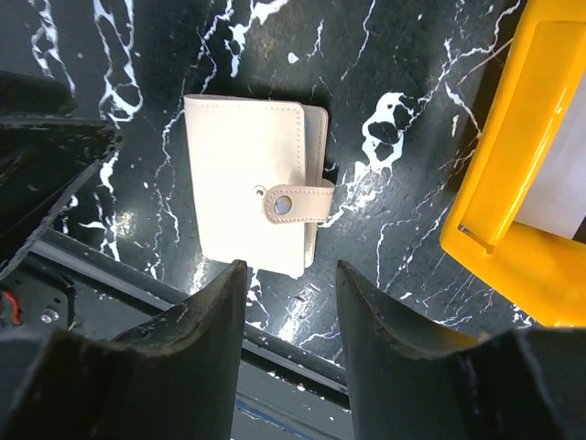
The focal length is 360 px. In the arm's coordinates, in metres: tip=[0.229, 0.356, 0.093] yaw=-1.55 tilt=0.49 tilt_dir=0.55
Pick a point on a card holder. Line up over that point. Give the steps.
Card holder: at (257, 151)
Where the gripper would land: (320, 216)
Gap right in the picture ≈ -0.035 m
Gap up in the picture ≈ 0.033 m
Picture right, in the arm's axes = (cos(yaw), sin(yaw)) = (cos(-1.55), sin(-1.55)) = (0.021, -1.000)
Picture up, in the arm's axes = (-sin(yaw), cos(yaw)) = (1.000, 0.021)
Move = gap right × picture right + gap up × picture up = -0.035 × (0.021, -1.000) + 0.033 × (1.000, 0.021) = (0.032, 0.036) m
New position = tip + move = (0.229, 0.356) + (0.032, 0.036) = (0.261, 0.392) m
Length of the move = √(0.032² + 0.036²) = 0.048 m
Lined up before moving (within 0.02 m)? 0.048 ≥ 0.02, so no
